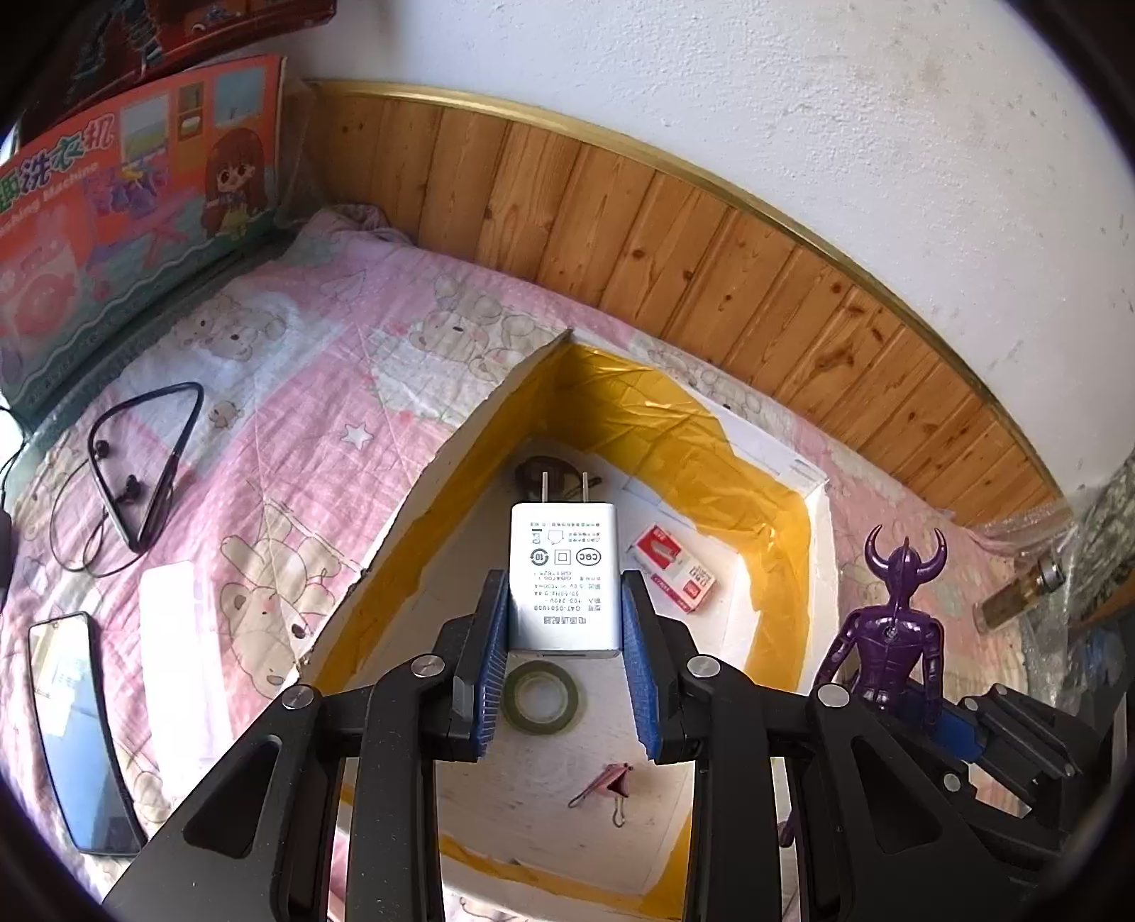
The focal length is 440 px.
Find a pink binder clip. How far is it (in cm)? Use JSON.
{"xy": [604, 784], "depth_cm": 20.1}
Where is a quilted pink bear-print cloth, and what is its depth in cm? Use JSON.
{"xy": [299, 398], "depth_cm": 32.6}
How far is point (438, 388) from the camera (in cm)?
38.5
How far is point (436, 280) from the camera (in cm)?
47.1
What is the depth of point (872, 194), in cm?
33.5
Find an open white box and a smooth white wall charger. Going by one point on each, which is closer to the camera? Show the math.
Open white box: at (816, 568), depth ≈ 25.0 cm
Smooth white wall charger: at (565, 579), depth ≈ 11.3 cm
Depths: 11.3 < 25.0
Answer: smooth white wall charger
